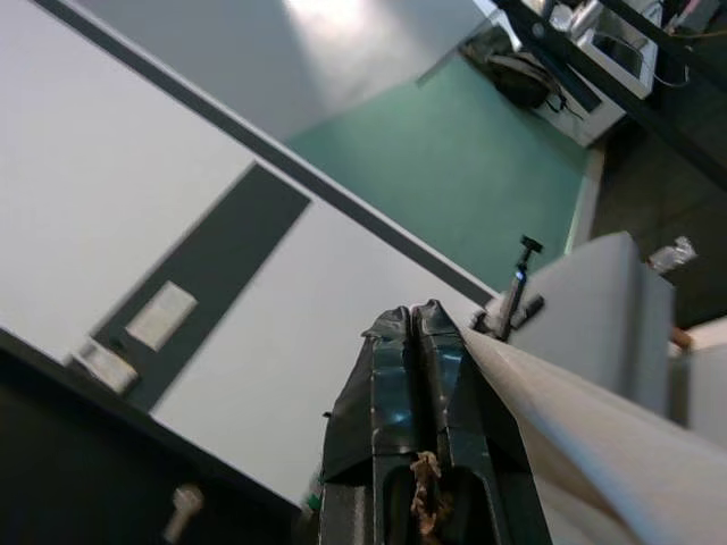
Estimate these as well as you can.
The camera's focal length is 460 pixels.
Would you say pixel (180, 263) is behind pixel (381, 340), depth-wise, from the camera's view? Yes or no? -> yes
Work out how far pixel (180, 263) is from pixel (170, 354). Reply in plain English. -> From pixel (180, 263) to pixel (170, 354) it is 0.230m.
Pixel (199, 293) and pixel (109, 317): distance? Reply in plain English. -> Pixel (199, 293) and pixel (109, 317) are 0.203m apart.
Now find how far pixel (381, 340) is from pixel (148, 324). Reply in plain English. -> The segment joining pixel (148, 324) and pixel (381, 340) has a length of 1.113m.
Range to pixel (109, 317)? Reply in plain English. -> In camera coordinates, pixel (109, 317) has a depth of 1.048m.
